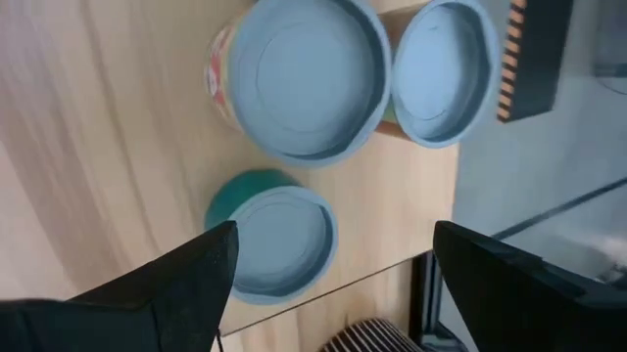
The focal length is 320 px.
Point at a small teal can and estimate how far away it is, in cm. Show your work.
Position in the image: (281, 214)
Opposite edges: (249, 171), (299, 294)
Span in pixels = √((299 - 249)² + (294 - 171)²) = 133 px
Actual span ≈ 7.2 cm
Depth = focal length · actual span / span in pixels = 320 · 7.2 / 133 = 17.3 cm
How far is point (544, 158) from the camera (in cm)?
186.8
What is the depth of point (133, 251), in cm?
20.2
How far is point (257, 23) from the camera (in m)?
0.10
